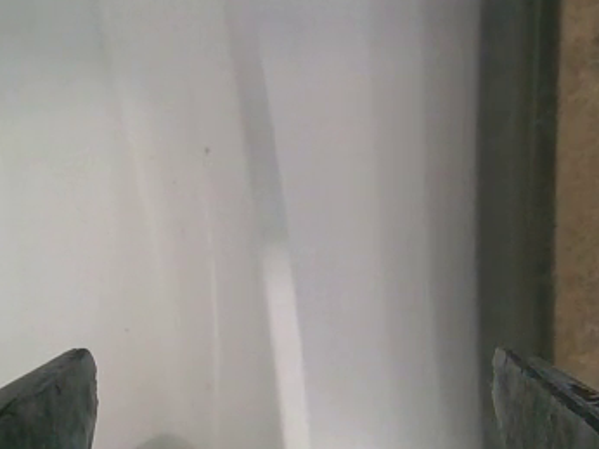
- Estimate depth: pixel (329, 28).
- roughly 10.3 in
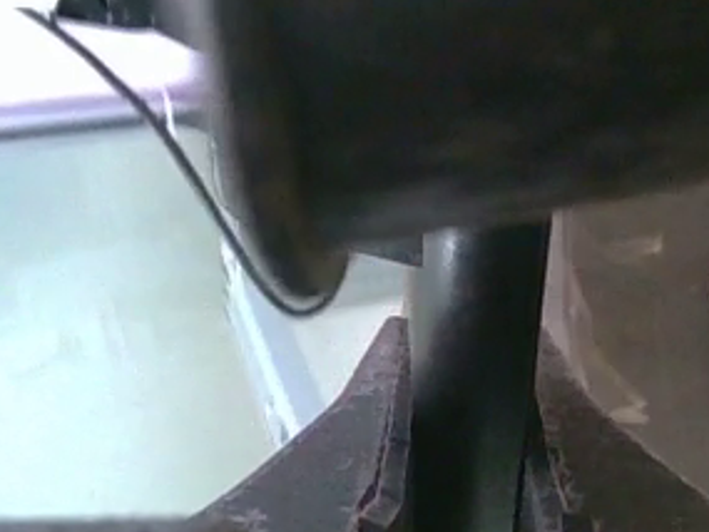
- Estimate depth: pixel (426, 339).
- roughly 3.9 in
